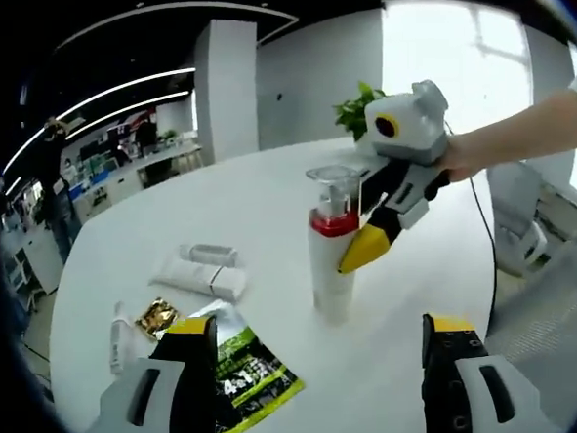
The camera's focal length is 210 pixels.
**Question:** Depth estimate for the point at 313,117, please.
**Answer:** about 264.6 centimetres

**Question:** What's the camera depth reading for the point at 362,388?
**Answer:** about 13.6 centimetres

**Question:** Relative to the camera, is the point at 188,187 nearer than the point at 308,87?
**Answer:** yes

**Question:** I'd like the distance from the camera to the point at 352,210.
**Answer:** about 16.4 centimetres

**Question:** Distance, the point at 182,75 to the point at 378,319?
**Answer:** about 587.2 centimetres

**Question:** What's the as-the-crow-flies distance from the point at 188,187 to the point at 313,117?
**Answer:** about 241.8 centimetres

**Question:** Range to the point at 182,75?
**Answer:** about 377.4 centimetres

